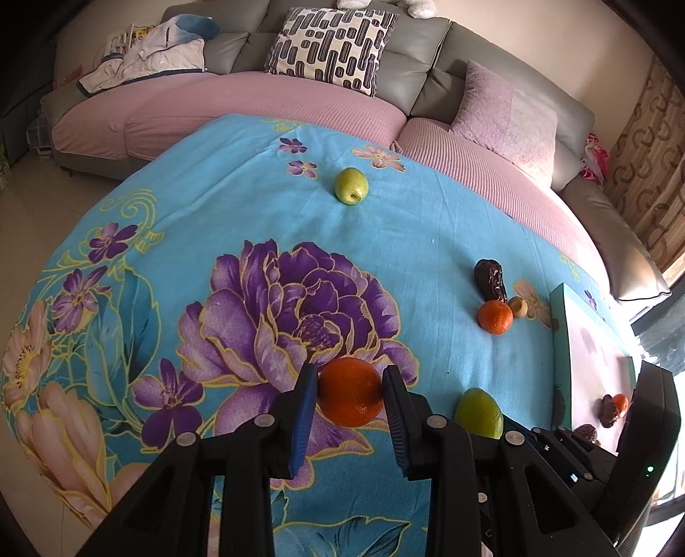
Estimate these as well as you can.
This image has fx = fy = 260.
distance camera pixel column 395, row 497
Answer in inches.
Roughly 5.3 inches.
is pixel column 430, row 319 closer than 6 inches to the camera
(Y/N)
N.
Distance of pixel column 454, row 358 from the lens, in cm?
Roughly 20.6 centimetres.
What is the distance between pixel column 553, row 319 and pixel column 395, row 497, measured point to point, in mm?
Roughly 298 millimetres.
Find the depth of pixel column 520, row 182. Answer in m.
Roughly 0.529 metres.
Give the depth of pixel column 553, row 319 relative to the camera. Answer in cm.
Roughly 27.1 centimetres.
